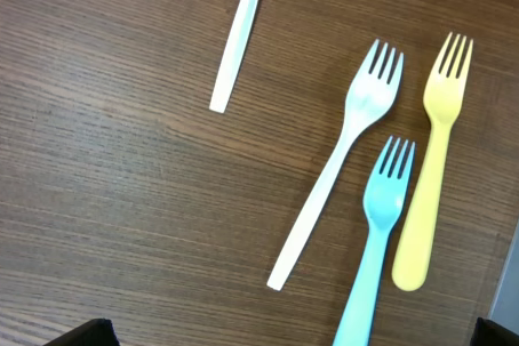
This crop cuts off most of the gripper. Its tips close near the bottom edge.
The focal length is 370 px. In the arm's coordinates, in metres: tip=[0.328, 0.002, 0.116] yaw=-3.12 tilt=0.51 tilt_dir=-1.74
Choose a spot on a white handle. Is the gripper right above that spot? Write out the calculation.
White handle: at (312, 207)
Going straight down, the gripper lands at: (269, 270)
Gap right in the picture ≈ 0.026 m
Gap up in the picture ≈ 0.038 m
Picture right, in the arm's axes = (cos(yaw), sin(yaw)) = (cos(-3.12), sin(-3.12)) = (-1.000, -0.022)
Picture up, in the arm's axes = (-sin(yaw), cos(yaw)) = (0.022, -1.000)
Move = gap right × picture right + gap up × picture up = 0.026 × (-1.000, -0.022) + 0.038 × (0.022, -1.000) = (-0.025, -0.039) m
New position = tip + move = (0.328, 0.002) + (-0.025, -0.039) = (0.303, -0.037) m
Length of the move = √((-0.025)² + (-0.039)²) = 0.046 m
Lined up (within 0.02 m)? 0.046 ≥ 0.02, so no
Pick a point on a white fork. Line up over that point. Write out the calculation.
White fork: at (374, 87)
Going straight down, the gripper lands at: (269, 270)
Gap right in the picture ≈ 0.059 m
Gap up in the picture ≈ 0.110 m
Picture right, in the arm's axes = (cos(yaw), sin(yaw)) = (cos(-3.12), sin(-3.12)) = (-1.000, -0.022)
Picture up, in the arm's axes = (-sin(yaw), cos(yaw)) = (0.022, -1.000)
Move = gap right × picture right + gap up × picture up = 0.059 × (-1.000, -0.022) + 0.110 × (0.022, -1.000) = (-0.057, -0.111) m
New position = tip + move = (0.328, 0.002) + (-0.057, -0.111) = (0.271, -0.109) m
Length of the move = √((-0.057)² + (-0.111)²) = 0.125 m
Lined up to begin with (within 0.02 m)? 0.125 ≥ 0.02, so no
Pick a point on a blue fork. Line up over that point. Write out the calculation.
Blue fork: at (386, 188)
Going straight down, the gripper lands at: (269, 270)
Gap right in the picture ≈ 0.071 m
Gap up in the picture ≈ 0.050 m
Picture right, in the arm's axes = (cos(yaw), sin(yaw)) = (cos(-3.12), sin(-3.12)) = (-1.000, -0.022)
Picture up, in the arm's axes = (-sin(yaw), cos(yaw)) = (0.022, -1.000)
Move = gap right × picture right + gap up × picture up = 0.071 × (-1.000, -0.022) + 0.050 × (0.022, -1.000) = (-0.070, -0.052) m
New position = tip + move = (0.328, 0.002) + (-0.070, -0.052) = (0.258, -0.050) m
Length of the move = √((-0.070)² + (-0.052)²) = 0.087 m
Lined up to begin with (within 0.02 m)? 0.087 ≥ 0.02, so no
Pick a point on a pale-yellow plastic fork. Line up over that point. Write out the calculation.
Pale-yellow plastic fork: at (447, 79)
Going straight down, the gripper lands at: (269, 270)
Gap right in the picture ≈ 0.111 m
Gap up in the picture ≈ 0.121 m
Picture right, in the arm's axes = (cos(yaw), sin(yaw)) = (cos(-3.12), sin(-3.12)) = (-1.000, -0.022)
Picture up, in the arm's axes = (-sin(yaw), cos(yaw)) = (0.022, -1.000)
Move = gap right × picture right + gap up × picture up = 0.111 × (-1.000, -0.022) + 0.121 × (0.022, -1.000) = (-0.108, -0.123) m
New position = tip + move = (0.328, 0.002) + (-0.108, -0.123) = (0.220, -0.121) m
Length of the move = √((-0.108)² + (-0.123)²) = 0.164 m
Lined up to begin with (within 0.02 m)? 0.164 ≥ 0.02, so no
